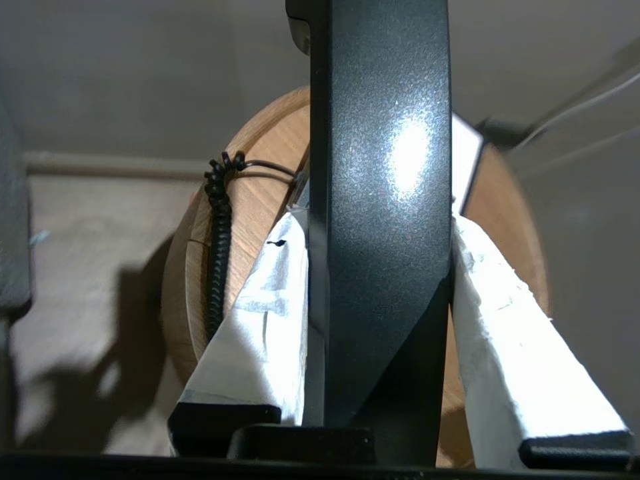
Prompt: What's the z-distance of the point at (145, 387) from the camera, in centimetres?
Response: 86.6 centimetres.

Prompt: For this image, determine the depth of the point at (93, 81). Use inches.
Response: 21.5 inches.

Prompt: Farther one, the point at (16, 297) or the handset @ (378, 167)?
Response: The point at (16, 297).

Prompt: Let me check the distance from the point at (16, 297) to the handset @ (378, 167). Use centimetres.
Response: 63.1 centimetres.

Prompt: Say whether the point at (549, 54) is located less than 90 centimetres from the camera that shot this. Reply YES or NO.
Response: YES.

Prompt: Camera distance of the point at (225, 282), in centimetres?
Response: 34.1 centimetres.

